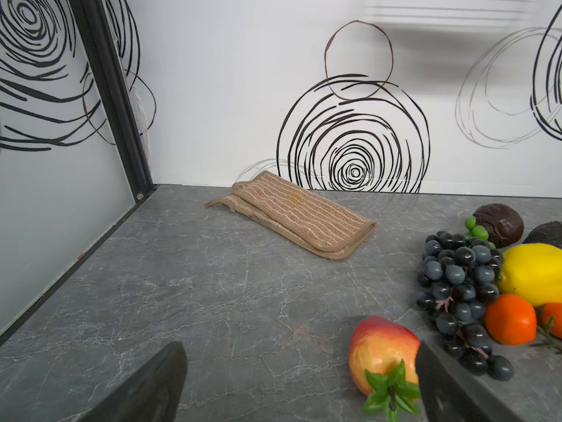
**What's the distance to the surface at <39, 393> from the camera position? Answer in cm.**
~21.1 cm.

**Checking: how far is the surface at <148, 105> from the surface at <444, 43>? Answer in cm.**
~54.6 cm.

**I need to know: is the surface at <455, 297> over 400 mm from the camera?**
No.

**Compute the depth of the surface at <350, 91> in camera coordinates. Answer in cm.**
~45.7 cm.

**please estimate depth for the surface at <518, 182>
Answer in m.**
~0.494 m.

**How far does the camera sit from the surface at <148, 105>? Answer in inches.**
~19.7 in.

